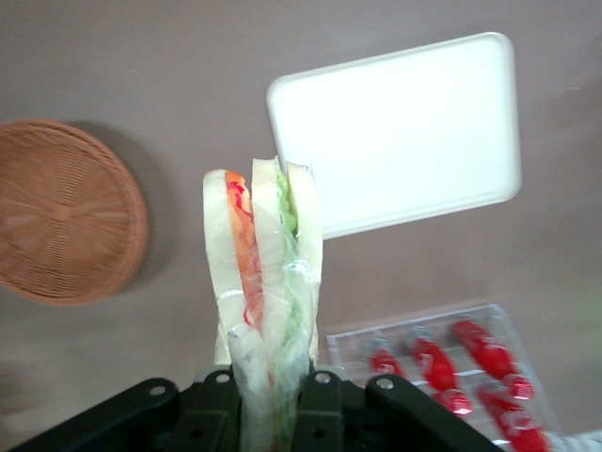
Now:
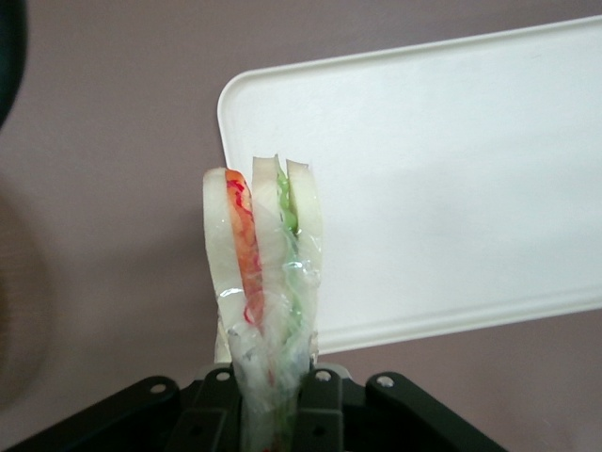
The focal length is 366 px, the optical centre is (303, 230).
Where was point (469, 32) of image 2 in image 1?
[410, 45]
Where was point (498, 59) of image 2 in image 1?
[427, 59]
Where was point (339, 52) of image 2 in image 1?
[337, 60]
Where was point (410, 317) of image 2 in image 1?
[385, 214]
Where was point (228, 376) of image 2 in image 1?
on the gripper
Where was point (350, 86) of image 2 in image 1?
[344, 79]
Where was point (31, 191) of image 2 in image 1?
[167, 149]
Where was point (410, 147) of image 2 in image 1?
[380, 113]
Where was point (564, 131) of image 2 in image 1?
[469, 99]
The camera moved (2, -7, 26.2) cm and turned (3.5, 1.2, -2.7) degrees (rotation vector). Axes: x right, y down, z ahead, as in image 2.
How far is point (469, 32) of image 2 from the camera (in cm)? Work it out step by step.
Same point in image 1: (410, 45)
Lens distortion: small
Without the rotation = (410, 45) rotated by (-3.5, -1.2, 2.7) degrees = (407, 78)
Disparity in x = 407 − 469 = -62 px
Pixels from centre = 407 − 303 = 104 px
Depth = (focal length × move right − pixels from centre × move ahead) ÷ disparity = (366 × 2 − 104 × 26.2) ÷ (-62) = (732 − 2724.8) ÷ (-62) = -1992.8 ÷ (-62) = 32.1 cm
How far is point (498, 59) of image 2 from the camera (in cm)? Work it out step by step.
Same point in image 1: (427, 59)
Lens distortion: small
Without the rotation = (427, 59) rotated by (-3.5, -1.2, 2.7) degrees = (423, 92)
Disparity in x = 423 − 498 = -75 px
Pixels from centre = 423 − 303 = 120 px
Depth = (focal length × move right − pixels from centre × move ahead) ÷ disparity = (366 × 2 − 120 × 26.2) ÷ (-75) = (732 − 3144) ÷ (-75) = -2412 ÷ (-75) = 32.2 cm
